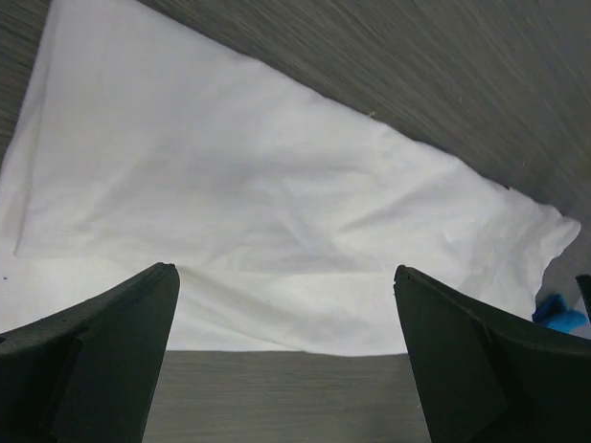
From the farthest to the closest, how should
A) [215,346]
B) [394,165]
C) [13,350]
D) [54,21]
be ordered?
1. [394,165]
2. [215,346]
3. [54,21]
4. [13,350]

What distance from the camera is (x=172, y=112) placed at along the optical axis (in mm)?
218

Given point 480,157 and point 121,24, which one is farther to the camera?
point 480,157

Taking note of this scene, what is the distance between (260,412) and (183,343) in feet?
0.42

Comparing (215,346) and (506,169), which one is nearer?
(215,346)

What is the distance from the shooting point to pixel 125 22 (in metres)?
0.19

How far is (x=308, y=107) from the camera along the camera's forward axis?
0.26m

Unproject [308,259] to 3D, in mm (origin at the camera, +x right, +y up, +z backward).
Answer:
(11, -32, -311)

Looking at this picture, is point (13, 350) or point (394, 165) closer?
point (13, 350)

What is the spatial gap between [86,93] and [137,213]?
0.07 meters

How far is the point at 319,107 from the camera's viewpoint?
26.6 cm

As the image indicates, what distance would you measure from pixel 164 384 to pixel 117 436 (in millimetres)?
206

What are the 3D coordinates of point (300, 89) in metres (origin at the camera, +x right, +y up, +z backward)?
(0.003, 0.089, -0.254)

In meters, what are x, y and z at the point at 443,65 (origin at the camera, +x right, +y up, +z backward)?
(0.124, 0.131, -0.314)

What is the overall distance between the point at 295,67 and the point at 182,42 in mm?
74

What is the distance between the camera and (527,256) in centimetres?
50.3

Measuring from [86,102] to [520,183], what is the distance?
453mm

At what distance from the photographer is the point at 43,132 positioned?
0.19 m

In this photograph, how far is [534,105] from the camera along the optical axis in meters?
0.41

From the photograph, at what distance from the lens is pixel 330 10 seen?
0.806 feet

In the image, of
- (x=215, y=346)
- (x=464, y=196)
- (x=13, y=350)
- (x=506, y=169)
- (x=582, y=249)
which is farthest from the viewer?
(x=582, y=249)

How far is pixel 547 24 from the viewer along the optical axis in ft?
1.20

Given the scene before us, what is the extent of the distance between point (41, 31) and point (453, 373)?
0.22m
